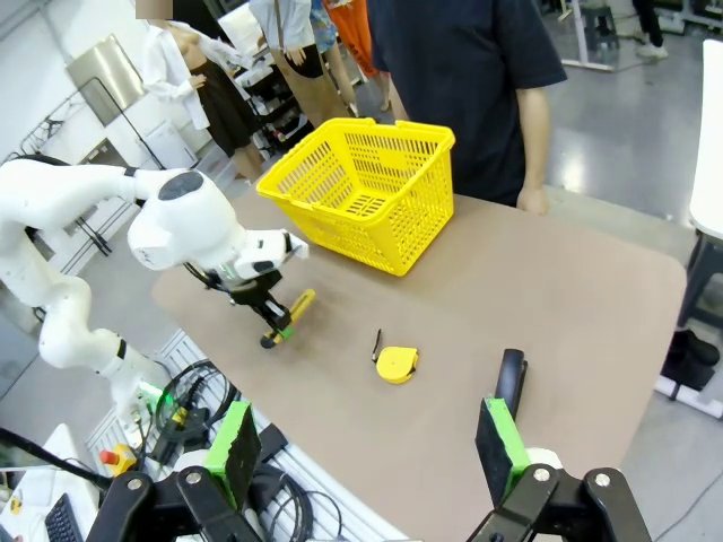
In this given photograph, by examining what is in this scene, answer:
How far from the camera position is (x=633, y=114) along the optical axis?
2.150 metres

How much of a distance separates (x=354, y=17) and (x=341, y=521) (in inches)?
118.61

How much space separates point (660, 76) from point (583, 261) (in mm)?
3003

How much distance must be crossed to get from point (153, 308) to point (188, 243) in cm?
250.9

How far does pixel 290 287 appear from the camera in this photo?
87.2 centimetres

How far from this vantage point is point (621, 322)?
542 mm

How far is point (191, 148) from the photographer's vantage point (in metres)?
4.205

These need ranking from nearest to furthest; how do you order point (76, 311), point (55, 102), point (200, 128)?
1. point (76, 311)
2. point (200, 128)
3. point (55, 102)

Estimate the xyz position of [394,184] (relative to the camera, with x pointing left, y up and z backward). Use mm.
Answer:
(-74, 211, -891)

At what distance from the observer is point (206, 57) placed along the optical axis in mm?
2067

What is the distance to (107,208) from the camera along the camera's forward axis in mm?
3843

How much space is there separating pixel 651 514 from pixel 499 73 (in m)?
1.388

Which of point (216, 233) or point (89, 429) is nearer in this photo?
point (216, 233)

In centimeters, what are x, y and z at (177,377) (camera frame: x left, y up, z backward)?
(48.9, -26.1, -99.9)

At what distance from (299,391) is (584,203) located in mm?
1807

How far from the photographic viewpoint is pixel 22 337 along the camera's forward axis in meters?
3.047

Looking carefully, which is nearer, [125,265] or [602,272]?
[602,272]

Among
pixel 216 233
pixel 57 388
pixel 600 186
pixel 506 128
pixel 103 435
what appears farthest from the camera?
pixel 57 388

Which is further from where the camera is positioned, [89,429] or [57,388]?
[57,388]

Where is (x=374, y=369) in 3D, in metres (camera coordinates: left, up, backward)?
(-0.021, -0.149, -0.666)

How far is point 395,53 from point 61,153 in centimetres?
403.9

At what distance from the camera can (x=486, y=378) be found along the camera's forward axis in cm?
58.1

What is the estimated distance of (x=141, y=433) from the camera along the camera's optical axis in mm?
883
